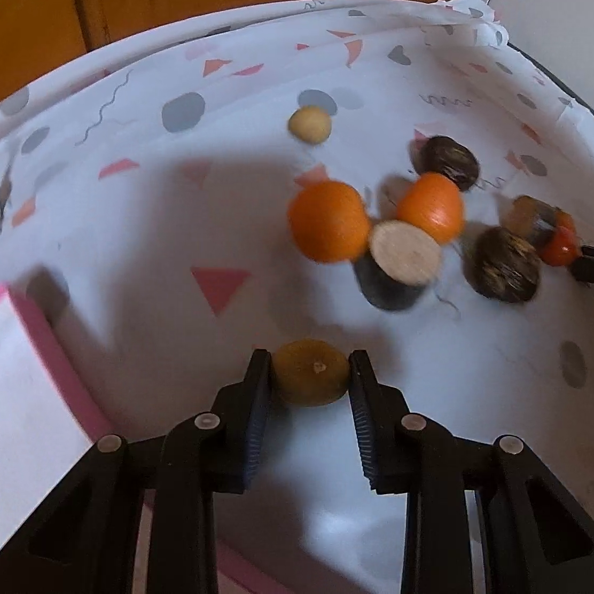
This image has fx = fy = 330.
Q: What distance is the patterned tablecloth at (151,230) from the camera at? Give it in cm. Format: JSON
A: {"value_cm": 15.2}
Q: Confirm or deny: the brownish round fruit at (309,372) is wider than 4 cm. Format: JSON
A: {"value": false}
